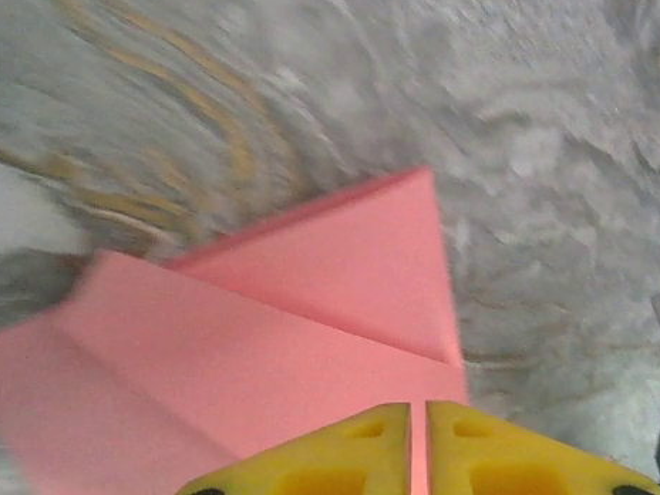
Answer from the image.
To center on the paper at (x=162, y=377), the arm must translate left.
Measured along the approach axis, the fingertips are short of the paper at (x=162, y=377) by 17 millimetres.
